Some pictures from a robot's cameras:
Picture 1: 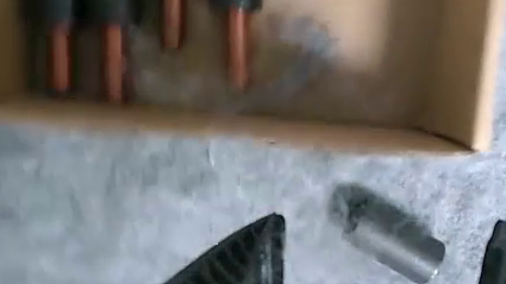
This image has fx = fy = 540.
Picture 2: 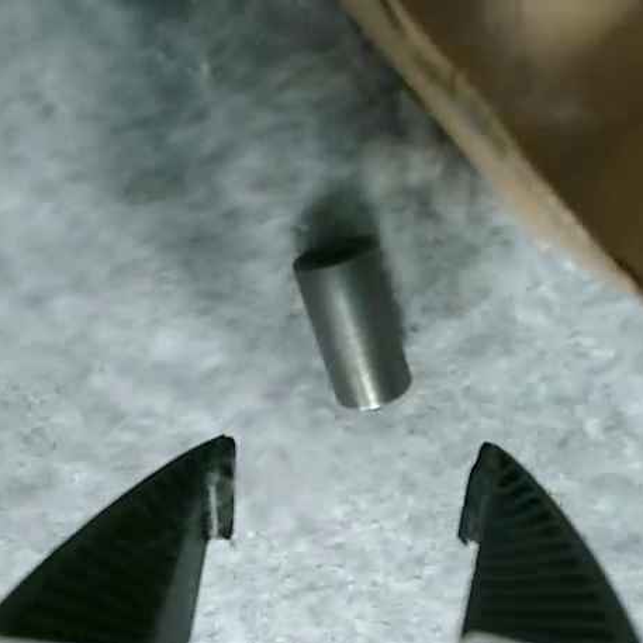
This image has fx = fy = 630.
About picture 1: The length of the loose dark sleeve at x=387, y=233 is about 5 centimeters.
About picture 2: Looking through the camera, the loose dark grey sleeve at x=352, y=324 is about 13 centimeters away.
